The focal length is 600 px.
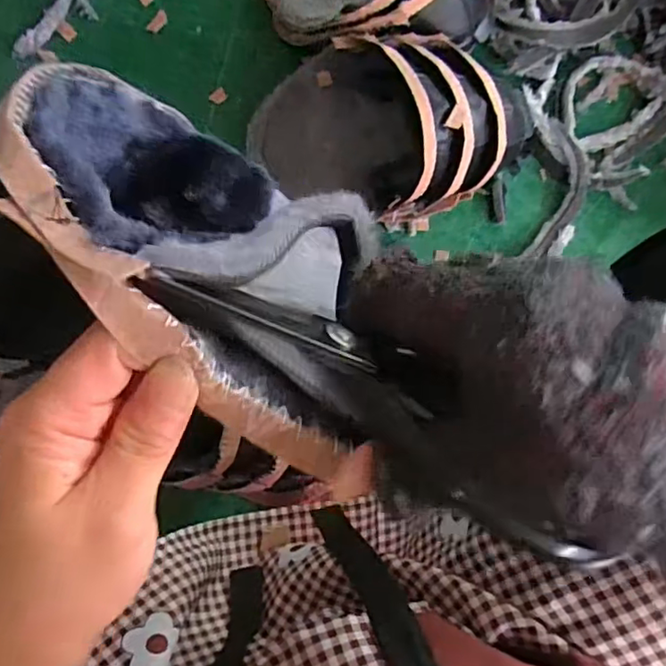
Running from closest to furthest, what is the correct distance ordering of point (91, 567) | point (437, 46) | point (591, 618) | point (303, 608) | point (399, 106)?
point (91, 567) < point (591, 618) < point (303, 608) < point (437, 46) < point (399, 106)

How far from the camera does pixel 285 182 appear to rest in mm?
734

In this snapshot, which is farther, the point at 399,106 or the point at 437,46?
the point at 399,106

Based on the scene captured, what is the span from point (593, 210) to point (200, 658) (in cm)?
67.1

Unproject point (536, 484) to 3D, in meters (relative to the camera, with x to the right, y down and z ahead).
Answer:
(0.058, 0.043, 0.172)

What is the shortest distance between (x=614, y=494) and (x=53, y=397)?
15.8 cm

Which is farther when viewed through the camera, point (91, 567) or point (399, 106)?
point (399, 106)

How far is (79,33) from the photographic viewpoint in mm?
759

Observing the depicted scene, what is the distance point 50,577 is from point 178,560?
272 millimetres

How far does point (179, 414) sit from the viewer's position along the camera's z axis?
0.586 feet

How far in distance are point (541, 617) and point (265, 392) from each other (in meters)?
0.237

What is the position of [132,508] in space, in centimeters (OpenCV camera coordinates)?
(-5.7, 5.0, 17.0)

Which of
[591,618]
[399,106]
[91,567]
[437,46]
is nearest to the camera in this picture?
[91,567]

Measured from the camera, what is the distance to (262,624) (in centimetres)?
41.6

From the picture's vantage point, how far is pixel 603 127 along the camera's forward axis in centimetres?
78.5

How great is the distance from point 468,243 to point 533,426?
2.007 feet

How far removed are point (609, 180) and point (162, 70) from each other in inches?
22.76

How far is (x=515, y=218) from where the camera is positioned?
75.6 centimetres

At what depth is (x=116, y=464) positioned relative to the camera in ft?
0.559

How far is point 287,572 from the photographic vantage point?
1.424ft

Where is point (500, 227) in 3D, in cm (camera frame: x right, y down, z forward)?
(20.9, -13.2, 75.2)

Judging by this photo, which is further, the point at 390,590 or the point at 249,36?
the point at 249,36

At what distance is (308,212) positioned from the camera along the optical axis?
19.3cm
